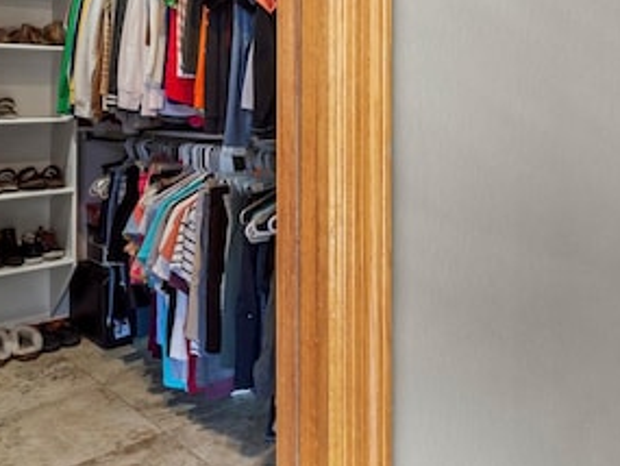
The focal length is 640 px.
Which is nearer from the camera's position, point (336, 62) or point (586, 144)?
point (336, 62)

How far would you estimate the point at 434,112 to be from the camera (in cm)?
80

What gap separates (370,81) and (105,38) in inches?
86.1

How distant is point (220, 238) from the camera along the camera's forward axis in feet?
7.00

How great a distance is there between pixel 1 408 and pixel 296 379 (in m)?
2.16

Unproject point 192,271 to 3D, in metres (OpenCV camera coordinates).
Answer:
(-0.38, 0.11, 2.21)

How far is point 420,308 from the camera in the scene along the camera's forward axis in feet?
2.69

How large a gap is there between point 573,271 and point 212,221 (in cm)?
131

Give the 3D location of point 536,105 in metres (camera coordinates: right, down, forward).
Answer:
(0.35, -0.19, 0.94)

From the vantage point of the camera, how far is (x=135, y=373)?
2.87 meters

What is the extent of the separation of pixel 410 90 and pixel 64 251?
290cm

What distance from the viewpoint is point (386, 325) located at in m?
0.77

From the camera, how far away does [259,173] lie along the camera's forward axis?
7.34ft

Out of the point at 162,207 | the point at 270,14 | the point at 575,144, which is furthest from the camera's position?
the point at 162,207

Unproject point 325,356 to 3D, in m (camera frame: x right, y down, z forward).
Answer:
(0.02, 0.14, 0.75)

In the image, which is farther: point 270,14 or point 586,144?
point 270,14

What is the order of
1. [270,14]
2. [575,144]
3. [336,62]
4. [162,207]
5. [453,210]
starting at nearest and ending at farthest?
[336,62], [453,210], [575,144], [270,14], [162,207]

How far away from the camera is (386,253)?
750 millimetres

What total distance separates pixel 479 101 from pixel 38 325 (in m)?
2.97

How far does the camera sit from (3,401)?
2.64 m

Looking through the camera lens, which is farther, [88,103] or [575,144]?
[88,103]

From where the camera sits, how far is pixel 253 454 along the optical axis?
2225 millimetres

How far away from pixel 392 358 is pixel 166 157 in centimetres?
216
